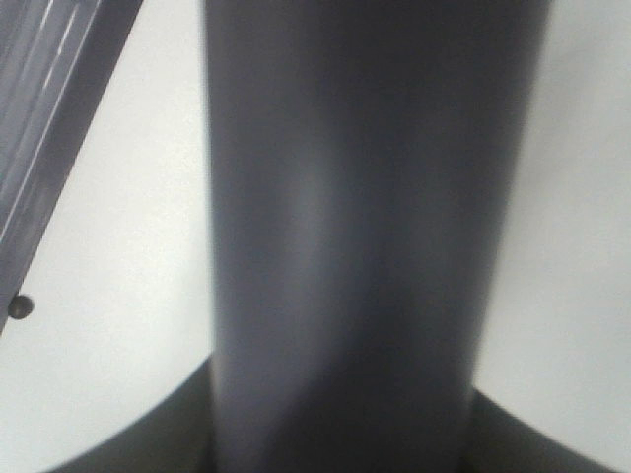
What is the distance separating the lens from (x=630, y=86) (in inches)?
6.34

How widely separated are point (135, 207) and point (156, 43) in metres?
0.055

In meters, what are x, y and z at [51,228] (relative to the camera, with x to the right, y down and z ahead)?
(-0.092, 0.003, 0.174)

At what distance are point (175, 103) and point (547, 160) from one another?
12.5 centimetres

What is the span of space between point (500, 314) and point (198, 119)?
4.97 inches

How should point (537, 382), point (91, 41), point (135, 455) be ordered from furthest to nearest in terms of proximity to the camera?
1. point (537, 382)
2. point (91, 41)
3. point (135, 455)

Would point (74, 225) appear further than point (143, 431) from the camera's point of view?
Yes

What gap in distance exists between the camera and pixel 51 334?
0.184 meters

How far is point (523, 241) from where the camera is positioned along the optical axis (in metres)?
0.173

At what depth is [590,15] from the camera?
6.14 inches

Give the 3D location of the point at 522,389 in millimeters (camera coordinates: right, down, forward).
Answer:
(77, 64, 187)

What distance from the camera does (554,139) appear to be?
0.542 ft

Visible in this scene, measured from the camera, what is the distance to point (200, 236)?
0.174m

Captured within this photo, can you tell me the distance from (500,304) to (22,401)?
0.183 m

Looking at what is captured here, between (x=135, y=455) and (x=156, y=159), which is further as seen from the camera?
(x=156, y=159)

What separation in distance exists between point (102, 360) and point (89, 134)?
0.084 meters

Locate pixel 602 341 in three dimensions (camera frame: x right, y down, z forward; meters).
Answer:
(0.105, 0.045, 0.182)

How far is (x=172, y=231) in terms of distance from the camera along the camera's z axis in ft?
0.570

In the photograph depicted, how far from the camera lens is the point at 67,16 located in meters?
0.156

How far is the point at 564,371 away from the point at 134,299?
16.0cm

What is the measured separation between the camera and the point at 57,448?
0.196m

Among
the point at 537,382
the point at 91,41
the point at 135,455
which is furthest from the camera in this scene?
the point at 537,382

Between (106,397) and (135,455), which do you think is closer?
(135,455)
